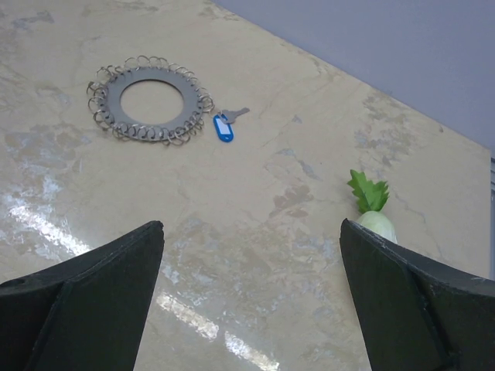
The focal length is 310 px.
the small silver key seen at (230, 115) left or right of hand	left
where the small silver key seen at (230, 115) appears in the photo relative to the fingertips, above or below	above
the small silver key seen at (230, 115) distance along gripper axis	28.7 cm
